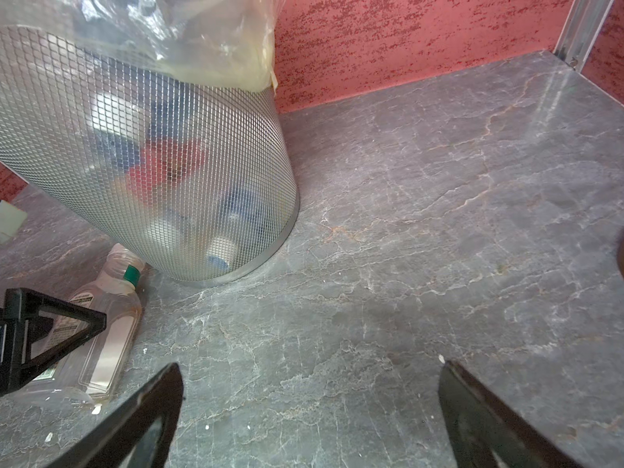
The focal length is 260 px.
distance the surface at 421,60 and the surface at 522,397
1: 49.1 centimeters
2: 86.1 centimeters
1
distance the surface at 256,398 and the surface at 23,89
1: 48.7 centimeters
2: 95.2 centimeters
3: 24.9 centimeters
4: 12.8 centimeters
3
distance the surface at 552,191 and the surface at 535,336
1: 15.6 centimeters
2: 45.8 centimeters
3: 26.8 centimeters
1
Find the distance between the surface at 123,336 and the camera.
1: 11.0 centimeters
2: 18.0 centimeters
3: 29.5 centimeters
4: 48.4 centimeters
3
